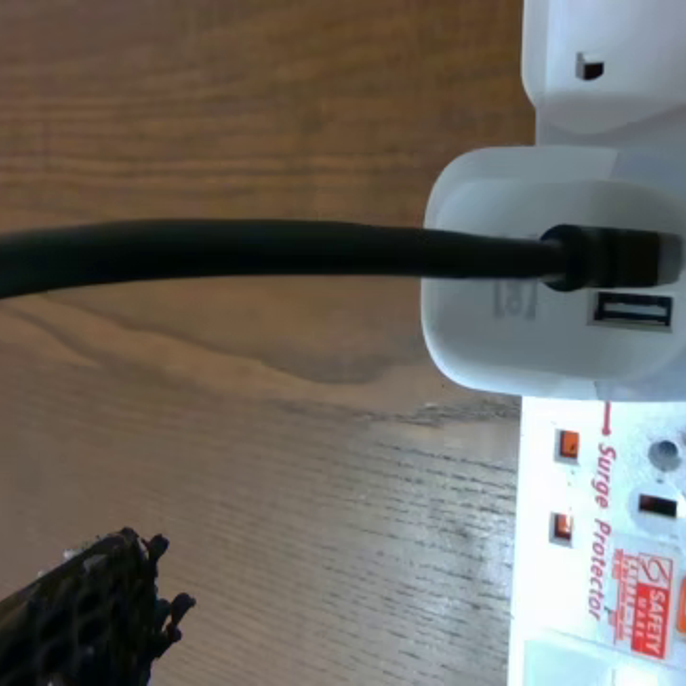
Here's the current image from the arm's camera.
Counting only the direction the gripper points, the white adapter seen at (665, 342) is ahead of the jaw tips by 0.03 metres.
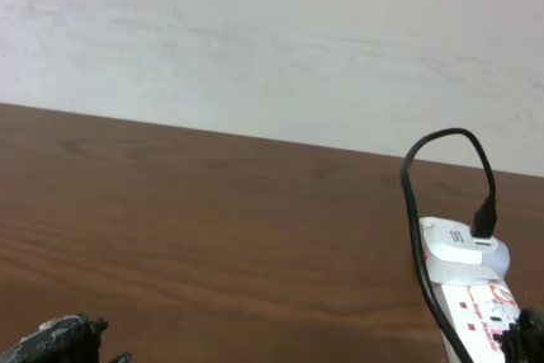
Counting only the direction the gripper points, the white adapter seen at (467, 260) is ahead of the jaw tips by 0.21 metres.
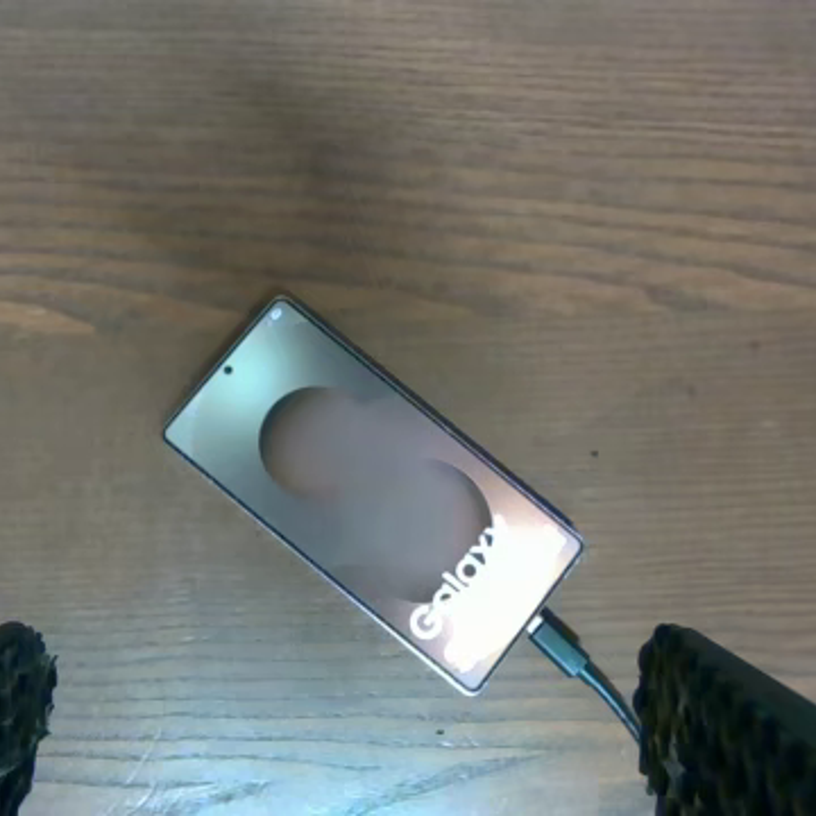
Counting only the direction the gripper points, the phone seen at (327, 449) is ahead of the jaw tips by 0.19 metres.
